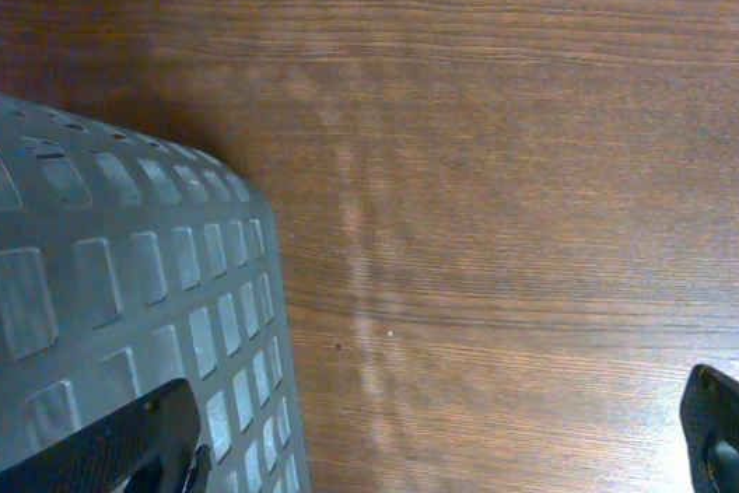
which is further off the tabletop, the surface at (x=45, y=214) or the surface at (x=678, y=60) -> surface at (x=45, y=214)
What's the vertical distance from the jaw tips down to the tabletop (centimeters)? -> 19.6
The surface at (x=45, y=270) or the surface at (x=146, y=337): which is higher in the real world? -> surface at (x=45, y=270)
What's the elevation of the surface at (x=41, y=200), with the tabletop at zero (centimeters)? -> 17.6
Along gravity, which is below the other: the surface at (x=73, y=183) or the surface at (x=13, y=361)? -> surface at (x=73, y=183)
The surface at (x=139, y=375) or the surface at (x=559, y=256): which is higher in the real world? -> surface at (x=139, y=375)
